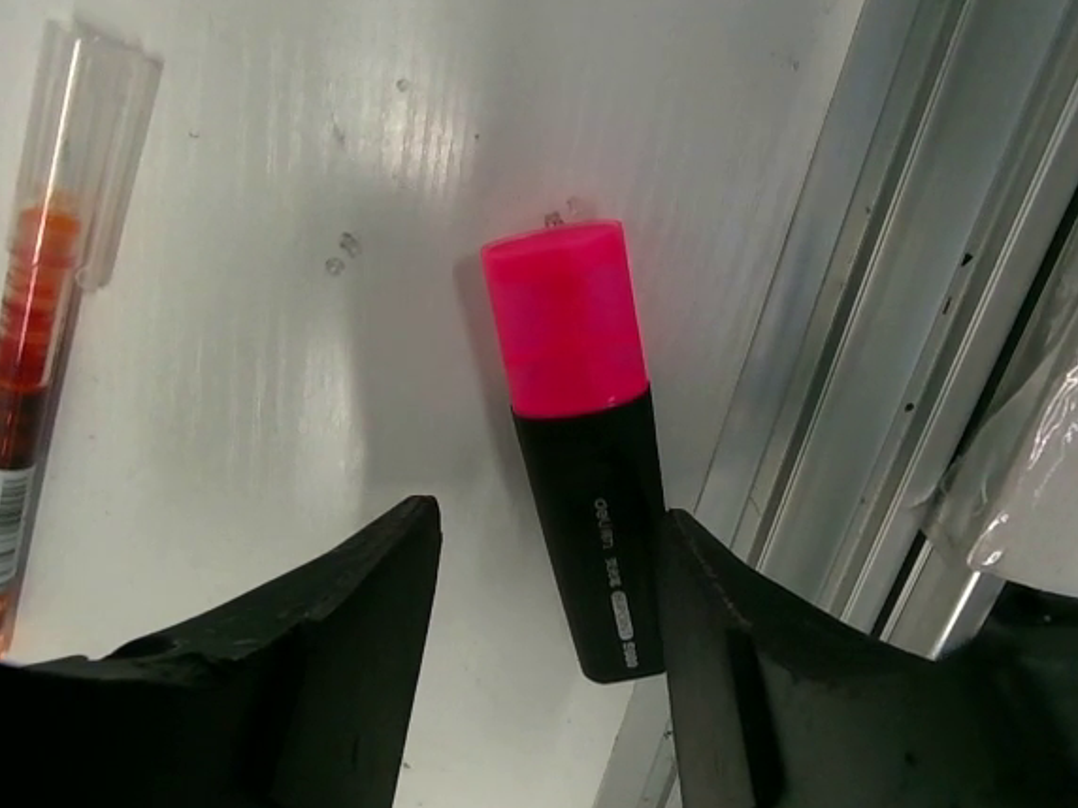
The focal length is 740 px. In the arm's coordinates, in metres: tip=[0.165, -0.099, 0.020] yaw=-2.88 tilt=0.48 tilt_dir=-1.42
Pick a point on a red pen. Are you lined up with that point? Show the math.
Red pen: pixel (25, 373)
Where the gripper would land: (542, 511)
Gap right in the picture ≈ -0.097 m
Gap up in the picture ≈ 0.030 m
Picture right, in the arm's axes = (cos(yaw), sin(yaw)) = (cos(-2.88), sin(-2.88)) = (-0.966, -0.259)
Picture up, in the arm's axes = (-sin(yaw), cos(yaw)) = (0.259, -0.966)
Move = gap right × picture right + gap up × picture up = -0.097 × (-0.966, -0.259) + 0.030 × (0.259, -0.966) = (0.101, -0.004) m
New position = tip + move = (0.165, -0.099) + (0.101, -0.004) = (0.266, -0.103) m
Distance to move = √(0.101² + (-0.004)²) = 0.101 m
Lined up (within 0.02 m)? 0.101 ≥ 0.02, so no
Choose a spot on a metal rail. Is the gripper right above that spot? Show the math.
Metal rail: pixel (913, 355)
Where the gripper would land: (542, 511)
Gap right in the picture ≈ 0.084 m
Gap up in the picture ≈ 0.026 m
Picture right, in the arm's axes = (cos(yaw), sin(yaw)) = (cos(-2.88), sin(-2.88)) = (-0.966, -0.259)
Picture up, in the arm's axes = (-sin(yaw), cos(yaw)) = (0.259, -0.966)
Move = gap right × picture right + gap up × picture up = 0.084 × (-0.966, -0.259) + 0.026 × (0.259, -0.966) = (-0.074, -0.047) m
New position = tip + move = (0.165, -0.099) + (-0.074, -0.047) = (0.091, -0.146) m
Distance to move = √((-0.074)² + (-0.047)²) = 0.088 m
Lined up (within 0.02 m)? 0.088 ≥ 0.02, so no
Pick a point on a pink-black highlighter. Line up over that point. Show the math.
Pink-black highlighter: pixel (583, 468)
Where the gripper would land: (542, 511)
Gap right in the picture ≈ 0.008 m
Gap up in the picture ≈ 0.011 m
Picture right, in the arm's axes = (cos(yaw), sin(yaw)) = (cos(-2.88), sin(-2.88)) = (-0.966, -0.259)
Picture up, in the arm's axes = (-sin(yaw), cos(yaw)) = (0.259, -0.966)
Move = gap right × picture right + gap up × picture up = 0.008 × (-0.966, -0.259) + 0.011 × (0.259, -0.966) = (-0.005, -0.013) m
New position = tip + move = (0.165, -0.099) + (-0.005, -0.013) = (0.160, -0.112) m
Distance to move = √((-0.005)² + (-0.013)²) = 0.014 m
Lined up to begin with (within 0.02 m)? 0.014 < 0.02, so yes
